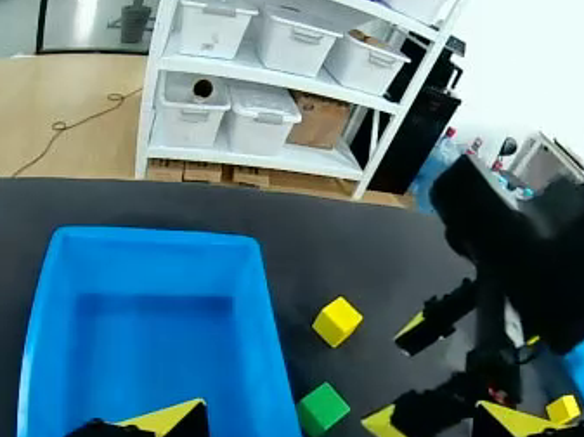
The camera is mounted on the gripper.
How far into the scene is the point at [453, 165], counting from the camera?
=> Close to 6.1 in.
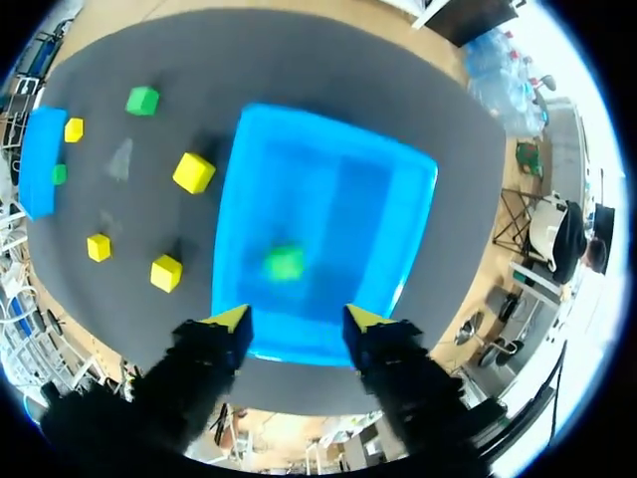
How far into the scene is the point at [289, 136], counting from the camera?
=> Close to 7.7 in.
